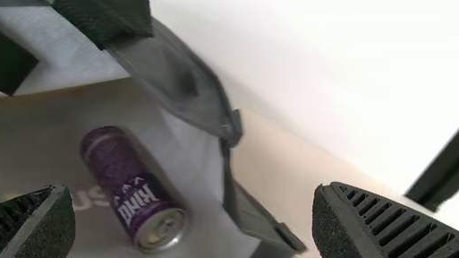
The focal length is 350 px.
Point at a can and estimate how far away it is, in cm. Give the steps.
Position in the image: (132, 187)
Opposite edges: (109, 203), (153, 174)
Size in the image = √((153 - 109)² + (203 - 174)²) = 53 px
Physical size ≈ 5.1 cm
Depth = focal length · physical size / size in the image = 350 · 5.1 / 53 = 33.7 cm
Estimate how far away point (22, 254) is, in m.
0.082
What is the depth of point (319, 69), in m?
0.414
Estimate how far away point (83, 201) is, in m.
0.387
